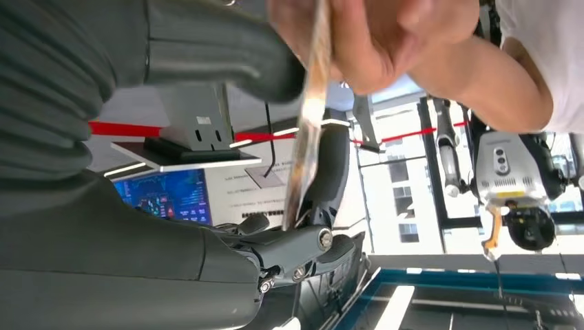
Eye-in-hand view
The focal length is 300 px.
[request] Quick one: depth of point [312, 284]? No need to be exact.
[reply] 9 feet
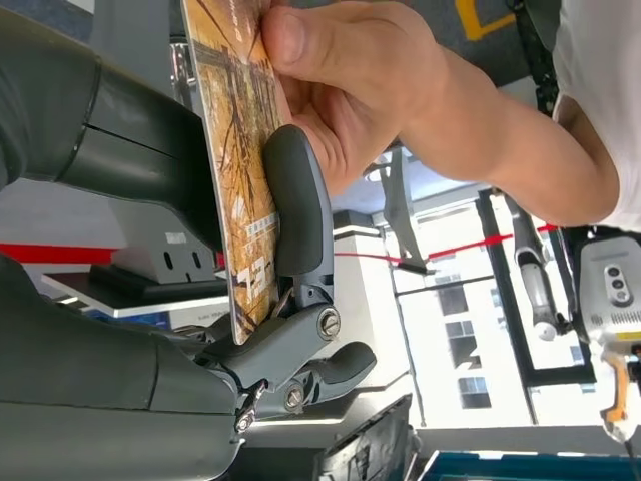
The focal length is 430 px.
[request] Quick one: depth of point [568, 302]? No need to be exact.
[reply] 6 feet
